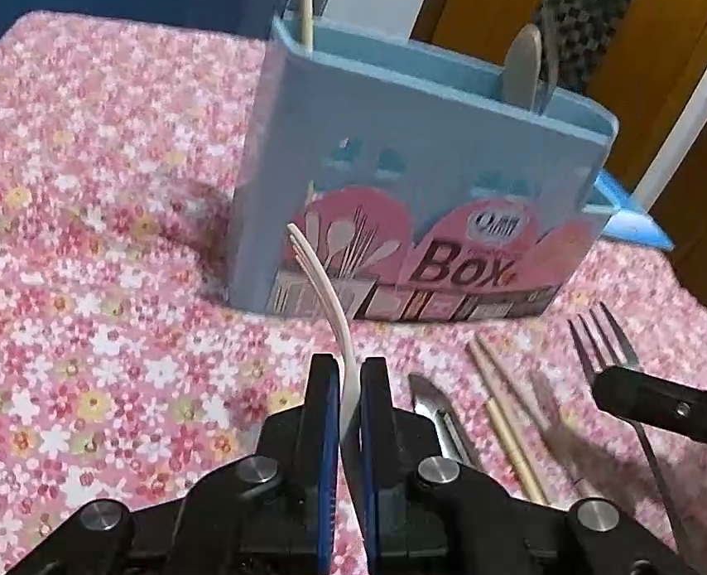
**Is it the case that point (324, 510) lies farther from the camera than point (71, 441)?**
no

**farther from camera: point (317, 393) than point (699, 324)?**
no

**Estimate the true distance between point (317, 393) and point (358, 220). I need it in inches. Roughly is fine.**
Measured point to point, point (317, 393) and point (358, 220) are 4 in apart.

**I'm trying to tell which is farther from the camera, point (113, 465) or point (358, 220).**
Depth comparison of point (113, 465) and point (358, 220): the farther is point (358, 220).

